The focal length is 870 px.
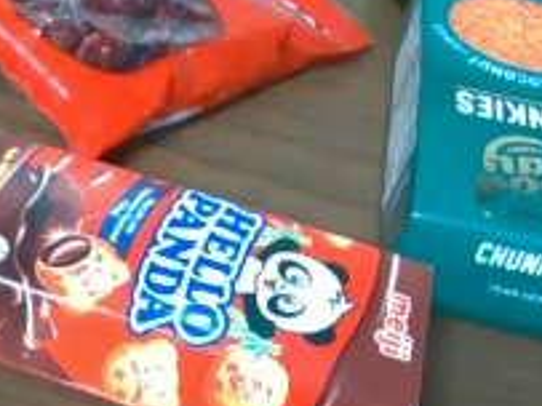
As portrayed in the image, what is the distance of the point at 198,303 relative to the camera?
230mm

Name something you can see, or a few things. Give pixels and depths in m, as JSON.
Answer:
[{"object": "red Hello Panda box", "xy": [166, 308], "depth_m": 0.227}]

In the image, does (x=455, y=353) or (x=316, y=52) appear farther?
(x=316, y=52)

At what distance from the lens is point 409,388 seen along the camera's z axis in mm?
226

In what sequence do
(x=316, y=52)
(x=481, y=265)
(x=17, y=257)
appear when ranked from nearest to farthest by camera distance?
(x=17, y=257), (x=481, y=265), (x=316, y=52)

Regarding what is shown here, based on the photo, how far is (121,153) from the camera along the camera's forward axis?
33.2cm

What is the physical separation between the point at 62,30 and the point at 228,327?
6.13 inches

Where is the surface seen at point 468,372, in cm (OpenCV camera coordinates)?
(6.2, 5.5, 29.1)

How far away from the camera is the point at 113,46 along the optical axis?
32.7cm

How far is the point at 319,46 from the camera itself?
1.291 feet

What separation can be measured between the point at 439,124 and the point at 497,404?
93 mm

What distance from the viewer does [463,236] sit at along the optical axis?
0.28 m

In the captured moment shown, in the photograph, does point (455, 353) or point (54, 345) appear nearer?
point (54, 345)

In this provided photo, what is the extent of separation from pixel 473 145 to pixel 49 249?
0.481ft

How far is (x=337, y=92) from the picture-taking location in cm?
39.0

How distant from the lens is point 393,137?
1.170ft

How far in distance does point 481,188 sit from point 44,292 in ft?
0.47

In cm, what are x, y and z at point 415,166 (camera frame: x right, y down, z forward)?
(4.4, -1.1, 29.5)
